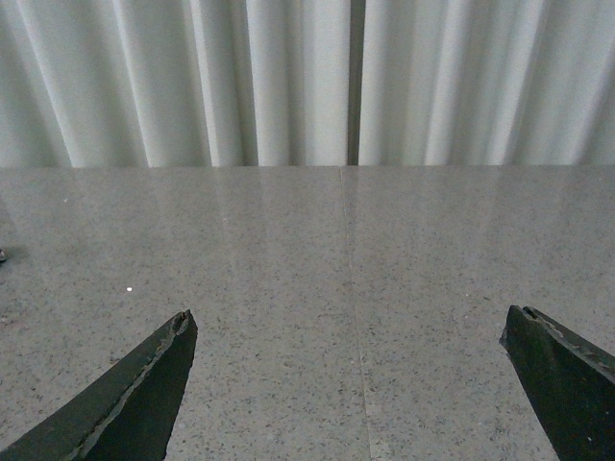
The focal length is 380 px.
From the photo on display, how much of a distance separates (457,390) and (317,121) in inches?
19.88

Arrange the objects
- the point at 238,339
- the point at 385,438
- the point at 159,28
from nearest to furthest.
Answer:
the point at 385,438, the point at 238,339, the point at 159,28

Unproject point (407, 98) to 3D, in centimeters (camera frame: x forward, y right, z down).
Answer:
(64.2, 16.8, -23.0)

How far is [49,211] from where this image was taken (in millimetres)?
524

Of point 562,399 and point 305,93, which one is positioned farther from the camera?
point 305,93

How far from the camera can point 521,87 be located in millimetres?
603

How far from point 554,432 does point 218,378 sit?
240 millimetres

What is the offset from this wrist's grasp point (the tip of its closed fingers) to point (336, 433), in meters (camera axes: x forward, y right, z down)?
(0.144, 0.011, 0.105)

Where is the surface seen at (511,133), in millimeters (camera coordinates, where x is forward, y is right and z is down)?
(645, 346, -174)

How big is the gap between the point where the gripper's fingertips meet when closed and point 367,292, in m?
0.272

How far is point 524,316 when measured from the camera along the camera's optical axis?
0.093 metres

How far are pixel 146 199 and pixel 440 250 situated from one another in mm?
408

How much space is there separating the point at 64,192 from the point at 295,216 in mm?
364

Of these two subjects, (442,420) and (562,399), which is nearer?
(562,399)

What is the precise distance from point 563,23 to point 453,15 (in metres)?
0.177

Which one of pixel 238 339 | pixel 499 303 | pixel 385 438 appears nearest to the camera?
pixel 385 438

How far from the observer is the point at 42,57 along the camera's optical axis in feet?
1.920

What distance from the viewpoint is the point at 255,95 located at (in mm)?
631

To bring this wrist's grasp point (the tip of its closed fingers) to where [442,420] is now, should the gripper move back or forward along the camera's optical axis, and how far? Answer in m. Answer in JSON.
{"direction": "forward", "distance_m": 0.151}

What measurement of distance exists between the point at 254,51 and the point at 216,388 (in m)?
0.513

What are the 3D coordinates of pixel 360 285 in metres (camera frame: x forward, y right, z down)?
(0.375, 0.052, 0.050)

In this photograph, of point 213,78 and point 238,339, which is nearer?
point 238,339

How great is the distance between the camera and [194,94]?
66.7 cm

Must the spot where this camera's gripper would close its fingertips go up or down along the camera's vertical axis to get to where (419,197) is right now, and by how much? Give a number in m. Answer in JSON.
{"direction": "up", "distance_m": 0.077}

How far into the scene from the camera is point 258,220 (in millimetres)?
495

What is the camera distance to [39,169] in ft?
2.172

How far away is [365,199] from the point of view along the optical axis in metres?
0.547
